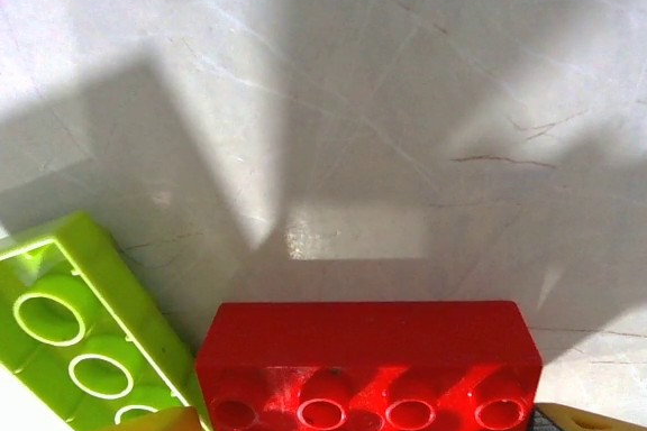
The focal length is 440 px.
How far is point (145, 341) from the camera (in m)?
0.085
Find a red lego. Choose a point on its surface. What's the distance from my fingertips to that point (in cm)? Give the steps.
Where the fingertips would meet: at (361, 429), depth ~ 9.3 cm
Red lego: at (408, 390), depth ~ 8.0 cm
Ahead = object depth - fingertip depth = 8.0 - 9.3 = -1.3 cm
Right of the fingertips ~ 0.8 cm
Down from the fingertips ~ -1.2 cm
Total distance = sqrt(ahead**2 + right**2 + down**2) = sqrt((-1.3)**2 + 0.8**2 + (-1.2)**2) = 1.9 cm
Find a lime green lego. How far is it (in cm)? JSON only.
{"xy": [91, 345], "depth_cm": 9.0}
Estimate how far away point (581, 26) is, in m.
0.067
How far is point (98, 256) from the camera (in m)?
0.081
